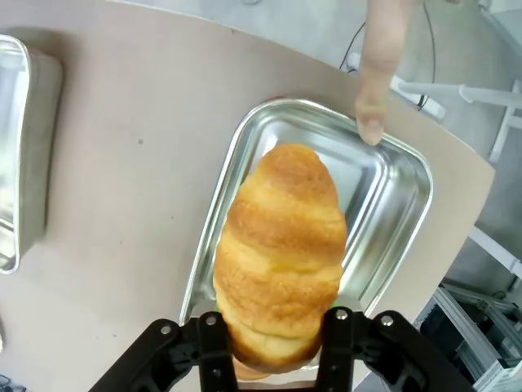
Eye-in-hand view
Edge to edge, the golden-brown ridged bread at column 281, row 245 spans 4.8cm.
